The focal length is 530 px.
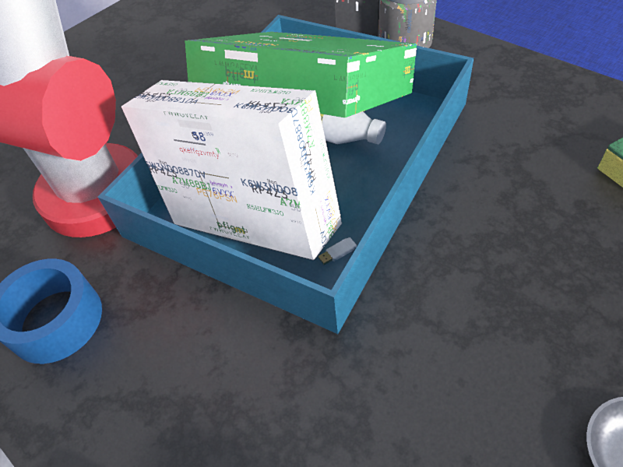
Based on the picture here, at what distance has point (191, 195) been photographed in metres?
0.585

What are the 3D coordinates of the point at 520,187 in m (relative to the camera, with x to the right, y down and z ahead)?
(0.256, -0.056, 0.647)

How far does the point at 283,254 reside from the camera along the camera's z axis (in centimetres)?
61.3

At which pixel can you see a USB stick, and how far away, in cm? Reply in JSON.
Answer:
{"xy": [337, 251], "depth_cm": 60.1}

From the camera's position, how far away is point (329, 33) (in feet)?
2.513

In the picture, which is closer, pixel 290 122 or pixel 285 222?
pixel 290 122

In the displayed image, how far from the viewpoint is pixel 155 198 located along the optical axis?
2.219 feet

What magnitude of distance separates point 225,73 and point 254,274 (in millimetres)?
228

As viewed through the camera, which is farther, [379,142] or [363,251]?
[379,142]

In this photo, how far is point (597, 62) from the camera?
7.278 ft

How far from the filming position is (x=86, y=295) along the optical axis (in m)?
0.556

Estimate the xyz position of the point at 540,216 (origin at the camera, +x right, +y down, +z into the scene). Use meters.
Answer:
(0.268, -0.020, 0.618)

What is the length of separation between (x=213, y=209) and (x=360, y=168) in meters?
0.209

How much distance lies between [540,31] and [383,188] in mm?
2147

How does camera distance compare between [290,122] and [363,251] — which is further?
[363,251]

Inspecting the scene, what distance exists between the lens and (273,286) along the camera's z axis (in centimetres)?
53.9

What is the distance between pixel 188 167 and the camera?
55.4 cm

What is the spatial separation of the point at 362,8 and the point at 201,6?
12.98 inches

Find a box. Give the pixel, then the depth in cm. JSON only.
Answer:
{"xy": [240, 162], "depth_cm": 50.5}
